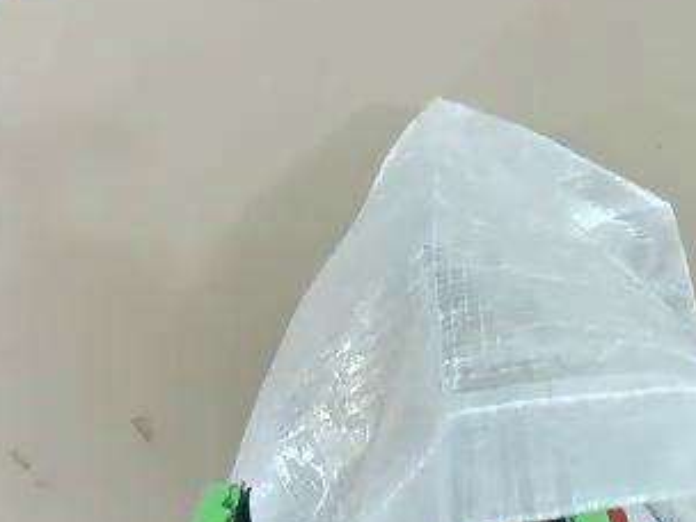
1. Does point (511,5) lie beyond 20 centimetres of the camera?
Yes.
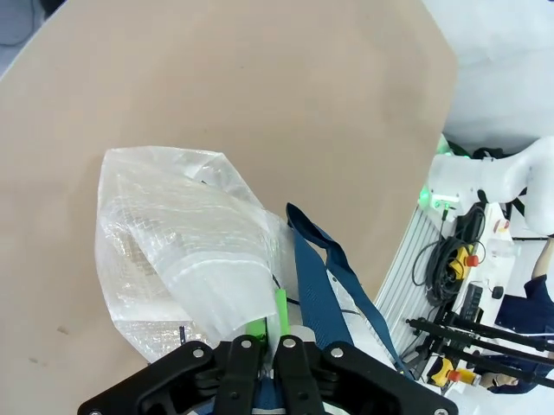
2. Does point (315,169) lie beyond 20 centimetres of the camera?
Yes.
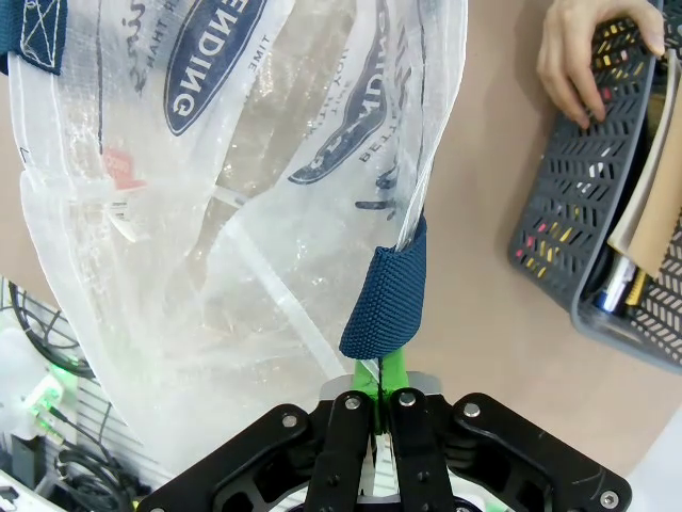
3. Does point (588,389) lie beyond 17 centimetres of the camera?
Yes.
